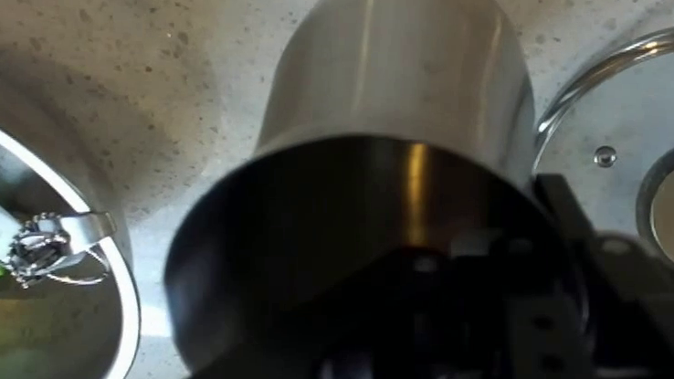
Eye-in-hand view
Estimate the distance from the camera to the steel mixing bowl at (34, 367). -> Close to 33.3 centimetres.
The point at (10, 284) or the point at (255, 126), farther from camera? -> I'd go with the point at (10, 284).
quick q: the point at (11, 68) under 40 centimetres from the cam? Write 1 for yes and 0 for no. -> 1
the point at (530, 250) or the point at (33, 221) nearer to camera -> The point at (530, 250) is closer to the camera.
